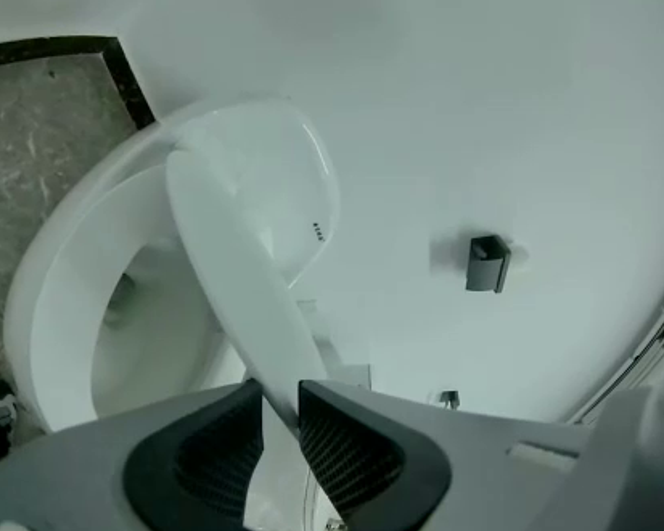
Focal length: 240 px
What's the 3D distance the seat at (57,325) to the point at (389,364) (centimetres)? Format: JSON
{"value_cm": 144.0}
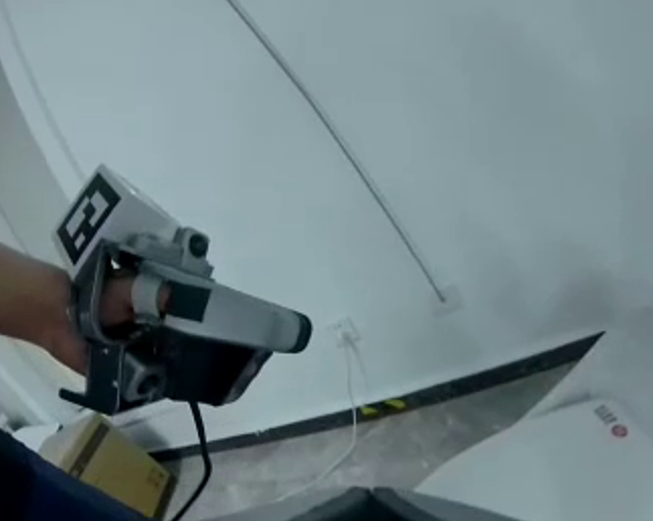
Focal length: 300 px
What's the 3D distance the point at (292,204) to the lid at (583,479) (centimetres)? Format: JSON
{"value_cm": 86.8}
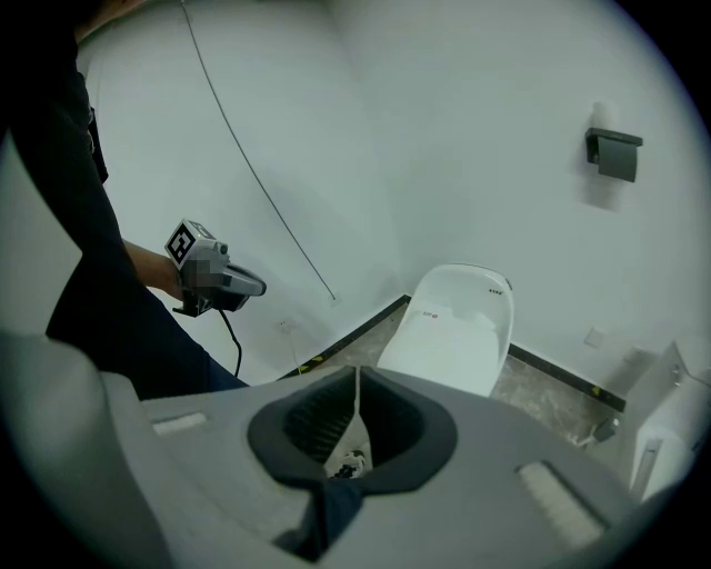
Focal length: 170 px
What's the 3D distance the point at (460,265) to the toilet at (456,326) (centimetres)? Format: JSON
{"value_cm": 23.9}
